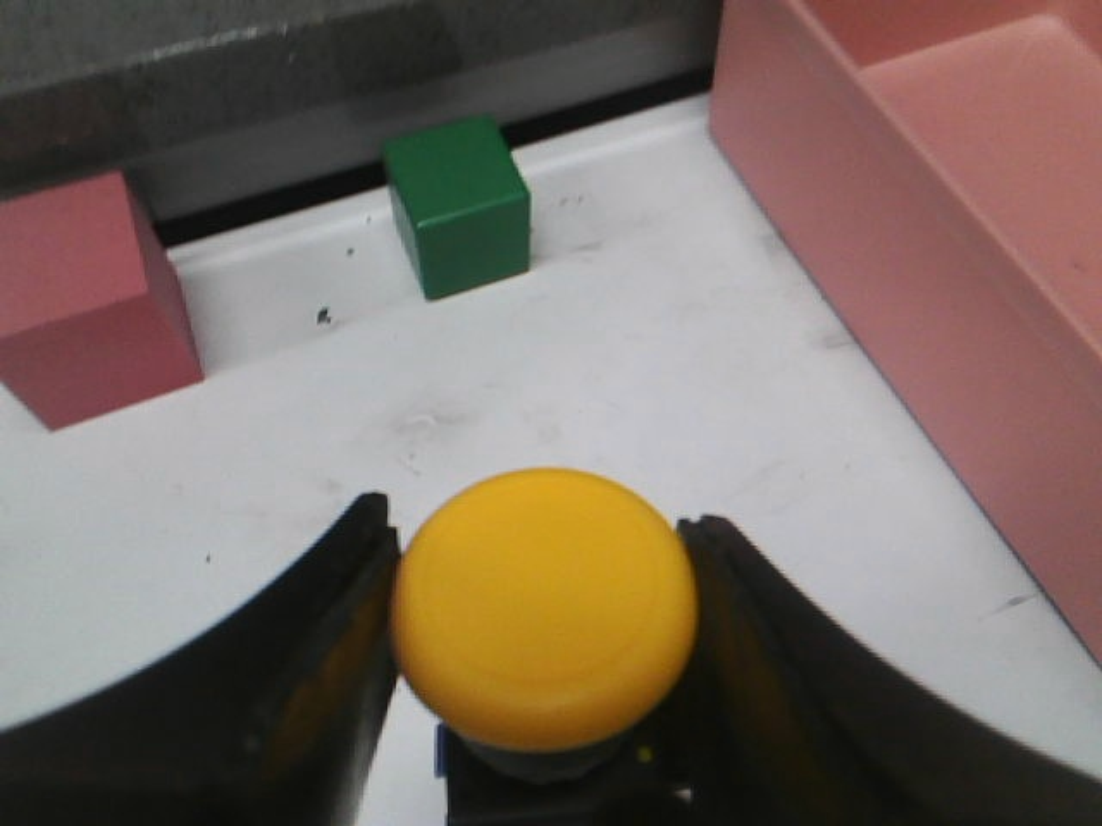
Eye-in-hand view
Give me the width of the button at x=546, y=606, please. Give it in mm. A rough figure will do. Number only.
Answer:
36
Can you tell how far the button at x=546, y=606 is from the camera? Give it in mm. A rough figure will do. Number only.
Answer:
101
